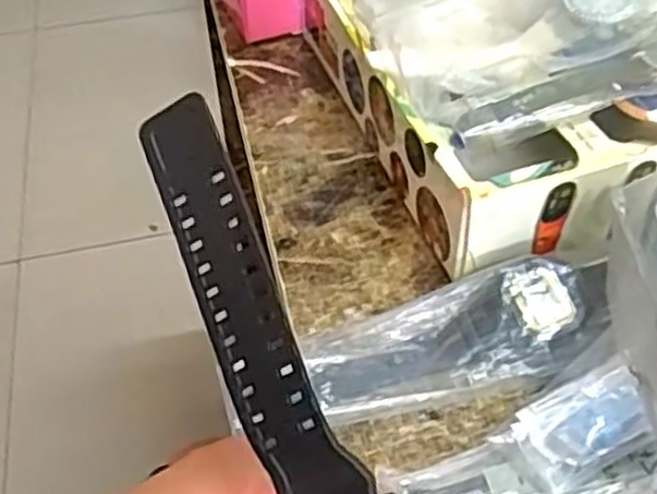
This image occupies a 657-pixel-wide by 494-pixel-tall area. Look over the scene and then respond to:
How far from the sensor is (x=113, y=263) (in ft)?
5.01

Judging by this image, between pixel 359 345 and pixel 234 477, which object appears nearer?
pixel 234 477

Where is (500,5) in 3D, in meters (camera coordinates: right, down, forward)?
(0.096, -0.135, 0.454)

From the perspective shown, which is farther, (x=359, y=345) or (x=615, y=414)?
(x=359, y=345)

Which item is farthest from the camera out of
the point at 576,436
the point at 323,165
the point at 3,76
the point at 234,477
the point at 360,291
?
the point at 3,76

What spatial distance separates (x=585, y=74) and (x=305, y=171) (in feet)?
0.54

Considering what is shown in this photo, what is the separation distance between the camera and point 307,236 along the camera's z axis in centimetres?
44.6

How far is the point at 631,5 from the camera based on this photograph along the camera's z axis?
42.2 cm

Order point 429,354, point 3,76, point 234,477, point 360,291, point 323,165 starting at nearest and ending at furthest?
point 234,477
point 429,354
point 360,291
point 323,165
point 3,76

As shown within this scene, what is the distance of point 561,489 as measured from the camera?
0.34m

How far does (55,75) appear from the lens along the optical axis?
1.99m

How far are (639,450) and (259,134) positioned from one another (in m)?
0.28

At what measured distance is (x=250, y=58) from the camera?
1.845ft

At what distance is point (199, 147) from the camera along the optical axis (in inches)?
8.51

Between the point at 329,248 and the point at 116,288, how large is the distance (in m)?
1.15

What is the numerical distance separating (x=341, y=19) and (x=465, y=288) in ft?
0.63

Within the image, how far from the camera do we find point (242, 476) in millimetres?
232

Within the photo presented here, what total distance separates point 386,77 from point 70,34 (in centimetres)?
184.6

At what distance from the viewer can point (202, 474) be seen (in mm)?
233

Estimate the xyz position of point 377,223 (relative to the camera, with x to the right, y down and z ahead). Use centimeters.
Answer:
(2.7, -1.4, 45.0)

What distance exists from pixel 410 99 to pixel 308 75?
5.50 inches

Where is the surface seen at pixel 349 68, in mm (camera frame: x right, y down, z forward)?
(13, -110, 500)
